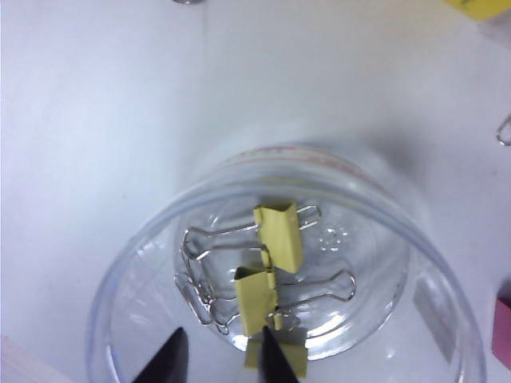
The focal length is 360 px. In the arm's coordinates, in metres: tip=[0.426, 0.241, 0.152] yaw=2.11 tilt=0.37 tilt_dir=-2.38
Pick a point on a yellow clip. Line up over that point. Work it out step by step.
Yellow clip: at (277, 221)
Spot straight below the gripper: (253, 251)
Offset right in the picture: about 0.010 m
Offset up in the picture: about 0.016 m
Picture right, in the arm's axes = (cos(yaw), sin(yaw)) = (cos(2.11), sin(2.11)) = (-0.513, 0.858)
Picture up, in the arm's axes = (-sin(yaw), cos(yaw)) = (-0.858, -0.513)
Move = offset right * picture right + offset up * picture up = 0.010 * (-0.513, 0.858) + 0.016 * (-0.858, -0.513) = (-0.019, 0.000) m
New position = tip + move = (0.426, 0.241) + (-0.019, 0.000) = (0.407, 0.241) m
Distance to move = sqrt((-0.019)^2 + 0.000^2) = 0.019 m
Lined up to begin with (within 0.02 m)? 0.019 < 0.02, so yes
